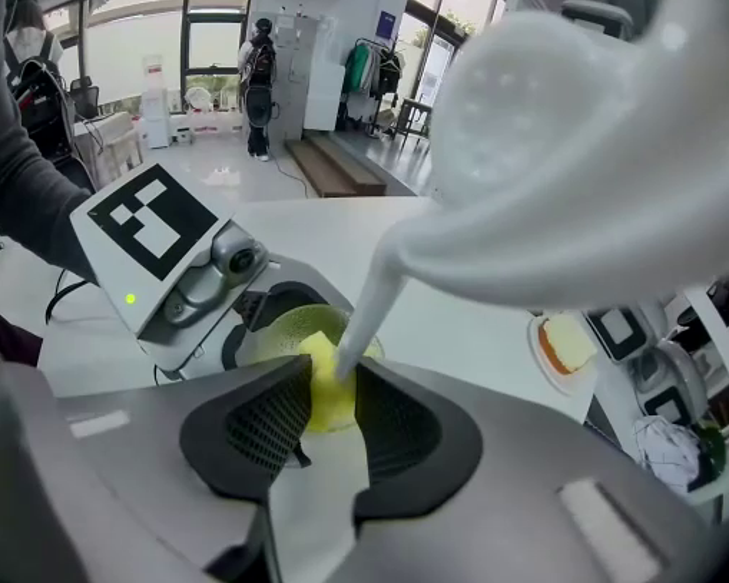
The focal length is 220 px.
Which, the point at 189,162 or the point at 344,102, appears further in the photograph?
the point at 344,102

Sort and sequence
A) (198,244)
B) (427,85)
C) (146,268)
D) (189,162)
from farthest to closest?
(427,85) > (189,162) > (198,244) > (146,268)

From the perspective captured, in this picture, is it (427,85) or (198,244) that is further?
(427,85)

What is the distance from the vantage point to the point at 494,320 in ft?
1.083

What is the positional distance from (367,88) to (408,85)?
52.10 inches

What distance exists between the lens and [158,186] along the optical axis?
0.077 metres

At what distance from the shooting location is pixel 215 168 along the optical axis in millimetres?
1772

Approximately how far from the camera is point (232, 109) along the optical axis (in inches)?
83.39

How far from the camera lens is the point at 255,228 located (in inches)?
12.48

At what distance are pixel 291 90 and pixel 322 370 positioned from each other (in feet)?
11.059

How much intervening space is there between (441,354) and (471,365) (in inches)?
1.79

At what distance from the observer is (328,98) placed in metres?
2.259

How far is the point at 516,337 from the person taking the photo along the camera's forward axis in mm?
318

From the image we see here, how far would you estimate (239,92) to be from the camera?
192.8 centimetres

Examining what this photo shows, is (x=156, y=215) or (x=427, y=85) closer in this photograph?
(x=156, y=215)

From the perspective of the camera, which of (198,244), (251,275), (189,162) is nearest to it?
(198,244)

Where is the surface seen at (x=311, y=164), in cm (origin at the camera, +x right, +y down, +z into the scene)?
(-58.7, -144.1, 210.8)

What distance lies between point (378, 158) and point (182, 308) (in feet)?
8.989

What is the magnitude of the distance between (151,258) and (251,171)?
8.202 ft

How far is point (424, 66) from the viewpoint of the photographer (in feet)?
9.166

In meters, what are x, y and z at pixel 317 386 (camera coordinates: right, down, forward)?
(-0.024, 0.050, 0.109)

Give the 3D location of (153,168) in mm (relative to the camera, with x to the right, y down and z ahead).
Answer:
(-119, -66, 75)

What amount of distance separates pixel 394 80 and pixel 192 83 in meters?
3.121
